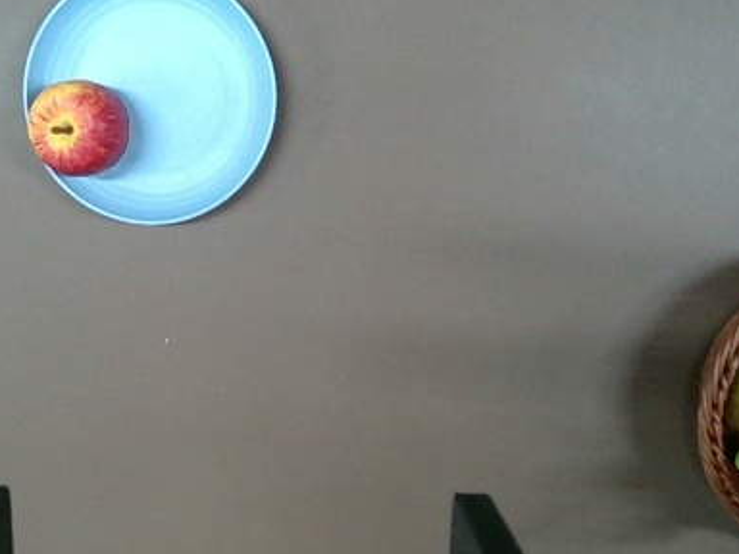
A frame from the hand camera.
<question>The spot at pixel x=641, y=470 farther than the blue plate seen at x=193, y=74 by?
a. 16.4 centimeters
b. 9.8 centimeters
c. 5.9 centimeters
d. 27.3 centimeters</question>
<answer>b</answer>
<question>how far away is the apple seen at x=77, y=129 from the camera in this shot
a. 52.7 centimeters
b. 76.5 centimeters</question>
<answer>a</answer>
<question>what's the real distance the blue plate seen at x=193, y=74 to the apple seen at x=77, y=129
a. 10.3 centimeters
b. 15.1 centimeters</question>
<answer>a</answer>
